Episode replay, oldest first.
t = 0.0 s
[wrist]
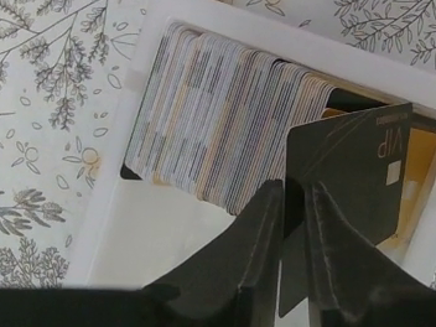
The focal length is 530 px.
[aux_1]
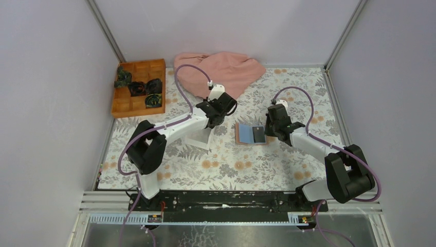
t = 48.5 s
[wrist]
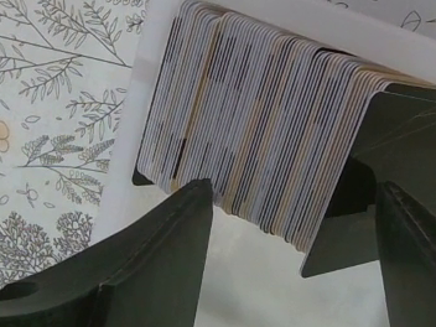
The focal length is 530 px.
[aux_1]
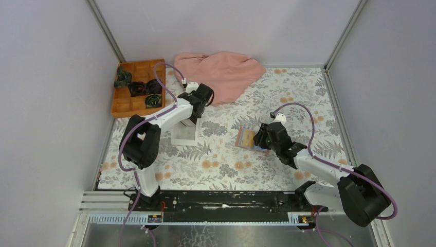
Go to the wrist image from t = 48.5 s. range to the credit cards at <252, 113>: 13.8 cm
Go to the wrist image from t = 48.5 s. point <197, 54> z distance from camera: 14.3 cm
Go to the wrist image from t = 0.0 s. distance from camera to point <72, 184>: 30.1 cm
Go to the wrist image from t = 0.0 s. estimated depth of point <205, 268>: 8.8 cm
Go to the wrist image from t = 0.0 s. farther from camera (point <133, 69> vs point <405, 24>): Point <133, 69>
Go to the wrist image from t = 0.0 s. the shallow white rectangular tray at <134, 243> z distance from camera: 28.9 cm
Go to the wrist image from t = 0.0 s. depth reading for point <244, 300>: 7.3 cm
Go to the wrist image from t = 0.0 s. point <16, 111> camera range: 31.1 cm
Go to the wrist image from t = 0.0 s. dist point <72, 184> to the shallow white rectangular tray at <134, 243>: 4.8 cm
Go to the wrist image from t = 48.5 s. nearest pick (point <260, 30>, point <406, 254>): Point <406, 254>
